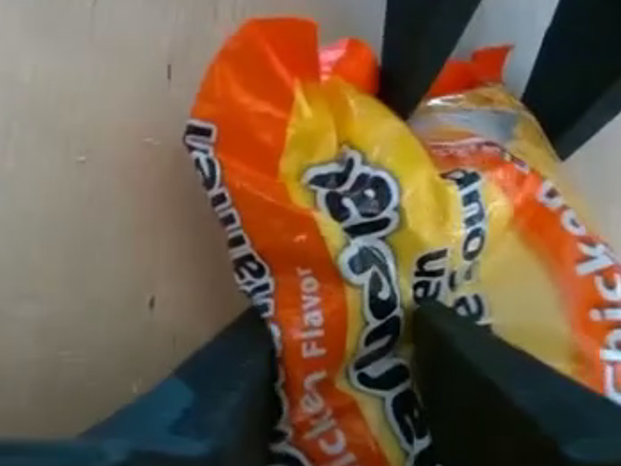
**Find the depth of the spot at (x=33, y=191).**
Approximately 90 millimeters.

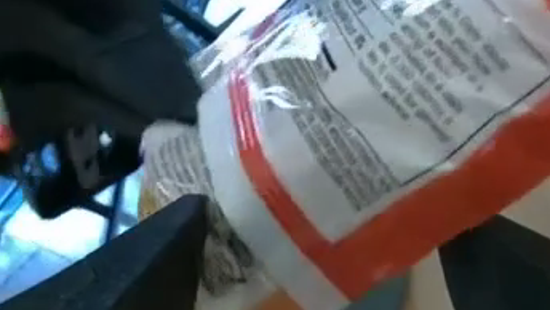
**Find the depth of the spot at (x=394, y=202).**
Approximately 89 millimeters.

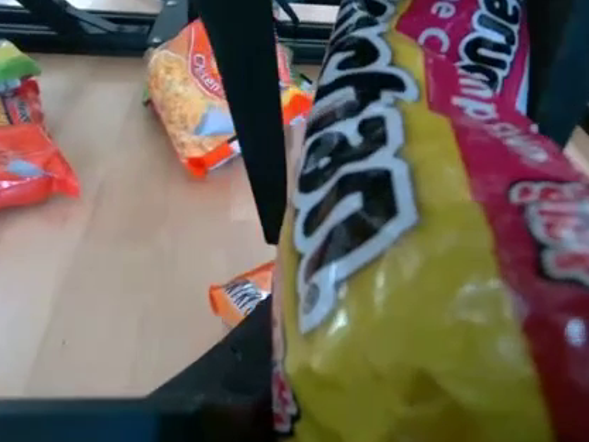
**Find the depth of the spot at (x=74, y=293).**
Approximately 255 millimeters.

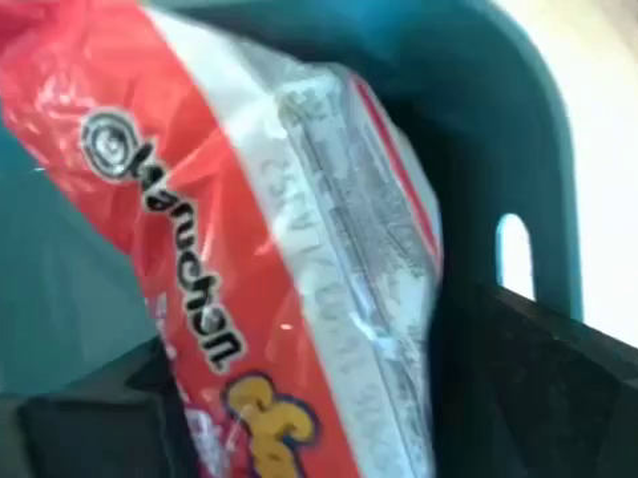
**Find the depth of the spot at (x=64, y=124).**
Approximately 74 millimeters.

